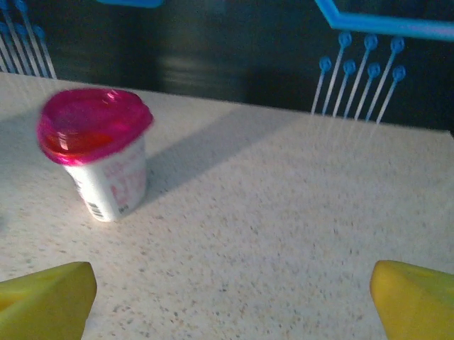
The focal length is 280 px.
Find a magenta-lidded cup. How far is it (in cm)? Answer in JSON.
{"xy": [96, 152], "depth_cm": 21.2}
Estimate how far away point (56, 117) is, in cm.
23.2
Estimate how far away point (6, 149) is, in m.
0.366
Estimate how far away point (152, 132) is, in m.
0.414
